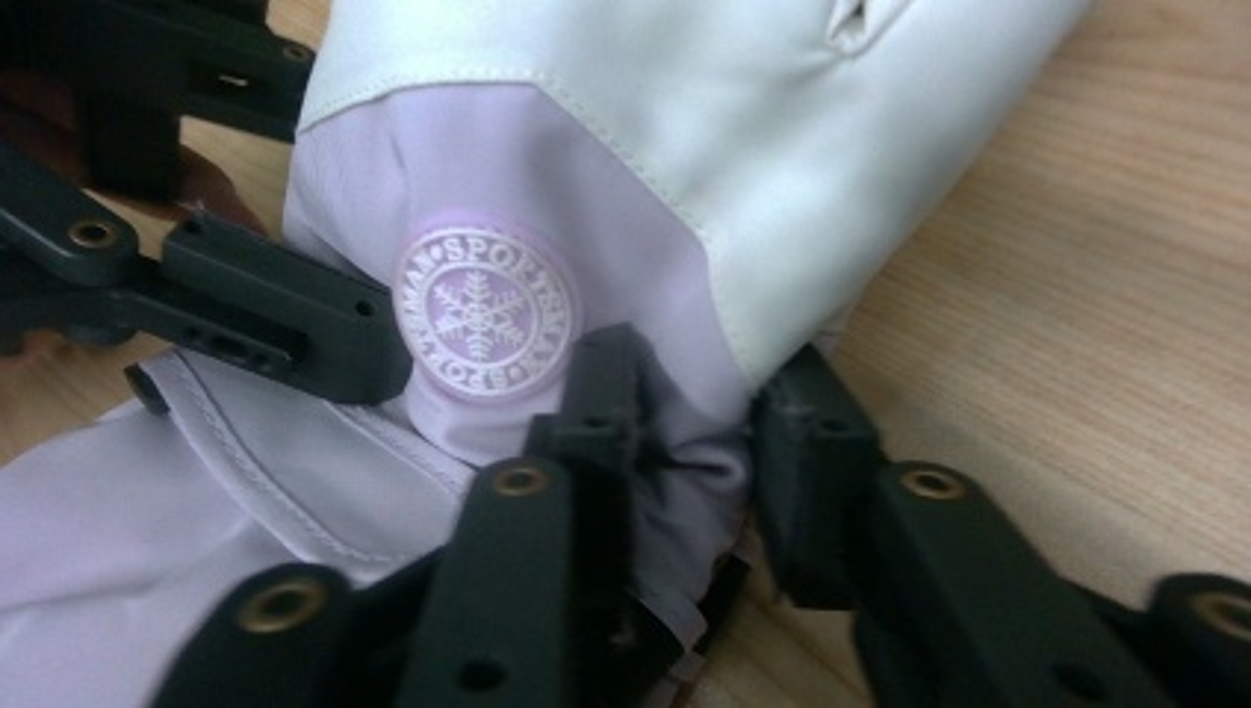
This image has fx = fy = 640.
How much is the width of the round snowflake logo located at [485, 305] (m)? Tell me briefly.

The estimated width of the round snowflake logo located at [485, 305] is 0.025 meters.

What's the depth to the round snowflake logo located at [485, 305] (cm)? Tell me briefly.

From the lens, the round snowflake logo located at [485, 305] is about 9.0 centimeters away.

